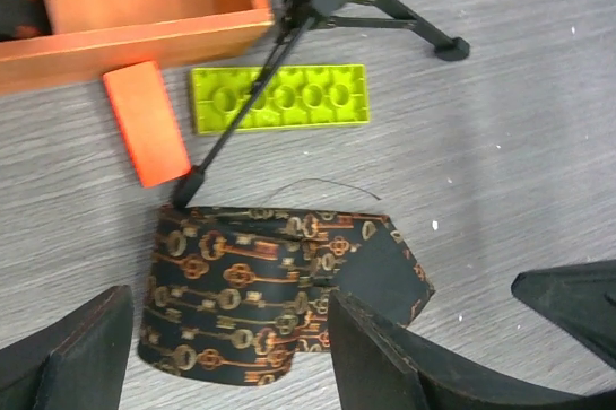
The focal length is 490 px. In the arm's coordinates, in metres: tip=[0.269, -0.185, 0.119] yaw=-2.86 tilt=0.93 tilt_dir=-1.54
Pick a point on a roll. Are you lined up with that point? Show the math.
Roll: at (232, 303)
Spot straight below the gripper: (184, 282)
Error right in the picture: about 0.018 m
Error up in the picture: about -0.008 m
Picture right, in the arm's axes = (cos(yaw), sin(yaw)) = (cos(-2.86), sin(-2.86)) = (-0.961, -0.278)
Picture up, in the arm's axes = (-sin(yaw), cos(yaw)) = (0.278, -0.961)
Move = error right * picture right + error up * picture up = 0.018 * (-0.961, -0.278) + (-0.008) * (0.278, -0.961) = (-0.020, 0.003) m
New position = tip + move = (0.269, -0.185) + (-0.020, 0.003) = (0.249, -0.182) m
Length of the move = sqrt((-0.020)^2 + 0.003^2) = 0.02022 m
Lined up (within 0.02 m)? 0.02022 >= 0.02, so no
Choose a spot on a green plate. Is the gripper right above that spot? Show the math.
Green plate: at (284, 98)
Spot straight below the gripper: (184, 282)
Error right in the picture: about 0.061 m
Error up in the picture: about 0.093 m
Picture right, in the arm's axes = (cos(yaw), sin(yaw)) = (cos(-2.86), sin(-2.86)) = (-0.961, -0.278)
Picture up, in the arm's axes = (-sin(yaw), cos(yaw)) = (0.278, -0.961)
Move = error right * picture right + error up * picture up = 0.061 * (-0.961, -0.278) + 0.093 * (0.278, -0.961) = (-0.033, -0.106) m
New position = tip + move = (0.269, -0.185) + (-0.033, -0.106) = (0.236, -0.291) m
Length of the move = sqrt((-0.033)^2 + (-0.106)^2) = 0.111 m
Lined up (within 0.02 m)? 0.111 >= 0.02, so no
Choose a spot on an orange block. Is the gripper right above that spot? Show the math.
Orange block: at (146, 124)
Spot straight below the gripper: (184, 282)
Error right in the picture: about -0.011 m
Error up in the picture: about 0.072 m
Picture right, in the arm's axes = (cos(yaw), sin(yaw)) = (cos(-2.86), sin(-2.86)) = (-0.961, -0.278)
Picture up, in the arm's axes = (-sin(yaw), cos(yaw)) = (0.278, -0.961)
Move = error right * picture right + error up * picture up = -0.011 * (-0.961, -0.278) + 0.072 * (0.278, -0.961) = (0.031, -0.066) m
New position = tip + move = (0.269, -0.185) + (0.031, -0.066) = (0.300, -0.251) m
Length of the move = sqrt(0.031^2 + (-0.066)^2) = 0.073 m
Lined up (within 0.02 m)? 0.073 >= 0.02, so no
